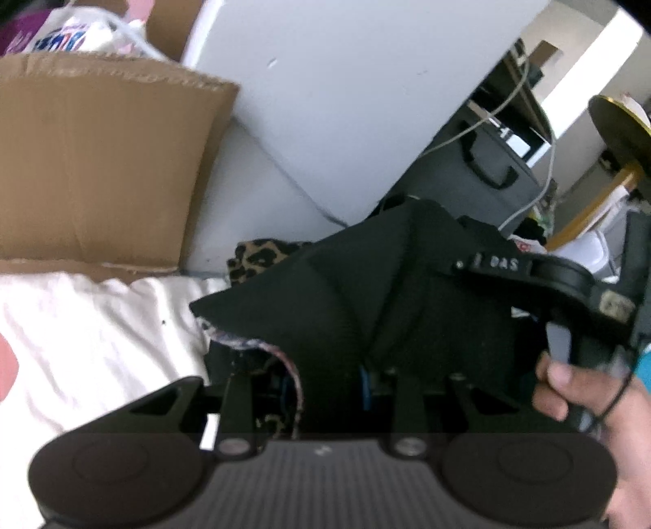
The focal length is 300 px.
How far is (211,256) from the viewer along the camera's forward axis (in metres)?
0.313

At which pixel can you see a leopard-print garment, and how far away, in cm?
[260,254], 25.4 cm

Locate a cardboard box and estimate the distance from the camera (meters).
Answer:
[101,162], 0.168 meters

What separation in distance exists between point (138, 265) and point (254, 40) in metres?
0.243

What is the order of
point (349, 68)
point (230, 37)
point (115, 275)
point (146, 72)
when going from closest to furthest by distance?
point (146, 72)
point (230, 37)
point (349, 68)
point (115, 275)

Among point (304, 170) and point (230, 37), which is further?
point (304, 170)

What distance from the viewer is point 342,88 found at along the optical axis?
0.219 metres

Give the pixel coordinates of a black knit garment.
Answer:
(386, 293)

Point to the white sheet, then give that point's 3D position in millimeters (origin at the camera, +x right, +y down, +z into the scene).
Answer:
[89,325], at (-204, 37, 198)

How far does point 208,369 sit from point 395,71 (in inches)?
12.07

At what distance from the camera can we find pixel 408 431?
0.064m

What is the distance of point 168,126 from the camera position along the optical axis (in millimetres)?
164

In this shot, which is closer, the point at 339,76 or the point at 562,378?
the point at 562,378

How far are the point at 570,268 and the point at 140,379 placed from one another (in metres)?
0.314

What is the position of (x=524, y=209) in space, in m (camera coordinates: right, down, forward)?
(0.438, -0.162, 0.541)

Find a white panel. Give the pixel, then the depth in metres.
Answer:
[345,101], 0.232 metres

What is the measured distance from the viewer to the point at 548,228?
1.527 m

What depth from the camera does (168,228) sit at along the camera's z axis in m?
0.250

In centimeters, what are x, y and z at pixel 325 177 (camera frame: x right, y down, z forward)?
(0.0, -10.7, 29.2)

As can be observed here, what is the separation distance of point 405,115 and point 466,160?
316 mm

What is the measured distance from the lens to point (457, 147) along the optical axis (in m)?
0.486

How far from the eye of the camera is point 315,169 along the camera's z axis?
282mm
